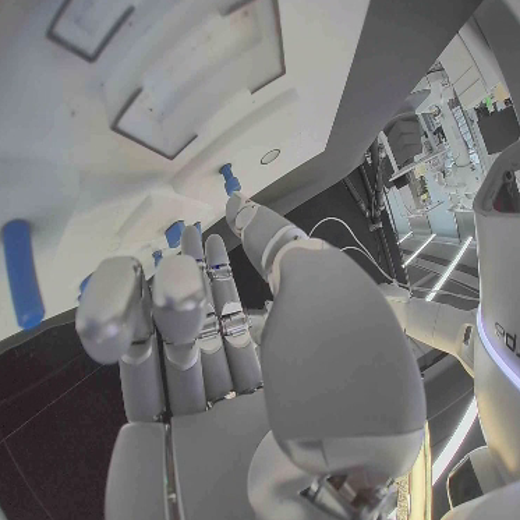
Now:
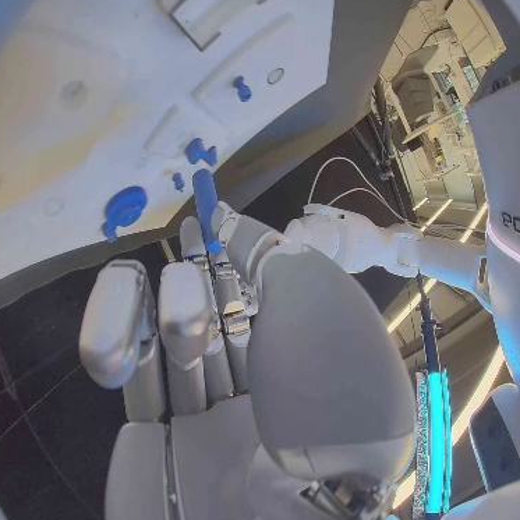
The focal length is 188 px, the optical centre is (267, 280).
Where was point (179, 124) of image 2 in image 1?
[155, 213]
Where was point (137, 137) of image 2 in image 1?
[107, 231]
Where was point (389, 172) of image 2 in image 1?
[378, 223]
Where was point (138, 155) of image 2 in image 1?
[111, 244]
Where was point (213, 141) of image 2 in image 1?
[197, 218]
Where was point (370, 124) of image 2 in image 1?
[361, 174]
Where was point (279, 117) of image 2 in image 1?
[271, 185]
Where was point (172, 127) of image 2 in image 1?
[147, 216]
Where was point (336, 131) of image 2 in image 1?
[328, 183]
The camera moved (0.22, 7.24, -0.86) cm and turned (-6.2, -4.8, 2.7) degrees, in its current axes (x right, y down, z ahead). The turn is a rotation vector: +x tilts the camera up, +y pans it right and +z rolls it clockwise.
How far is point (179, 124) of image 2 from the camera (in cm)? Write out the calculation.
Match in image 1: (155, 213)
Lens distortion: too large to triangulate
Estimated depth ~ 16.1 cm
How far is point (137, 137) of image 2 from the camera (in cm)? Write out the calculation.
Match in image 1: (107, 231)
Lens distortion: too large to triangulate
Estimated depth ~ 13.7 cm
